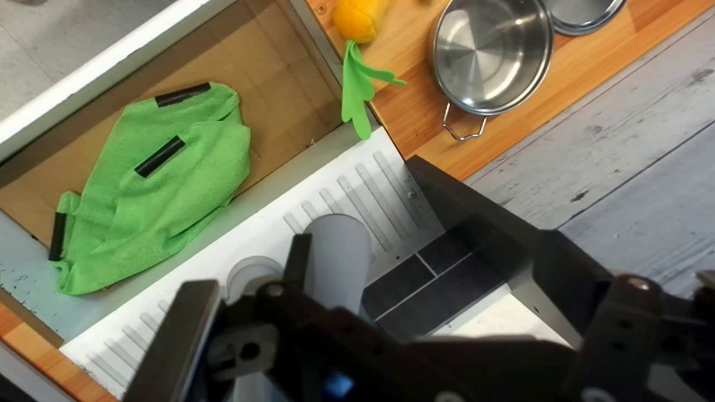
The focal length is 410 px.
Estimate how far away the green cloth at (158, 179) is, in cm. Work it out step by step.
Physical size ≈ 23.2 cm
Endpoints: (75, 294), (227, 86)
Apparent size = sqrt((227 - 75)^2 + (294 - 86)^2) = 258 px
Depth = focal length * physical size / apparent size = 410 * 23.2 / 258 = 36.9 cm
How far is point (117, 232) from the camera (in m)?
0.376
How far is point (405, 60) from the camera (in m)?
0.319
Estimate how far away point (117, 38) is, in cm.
77.5
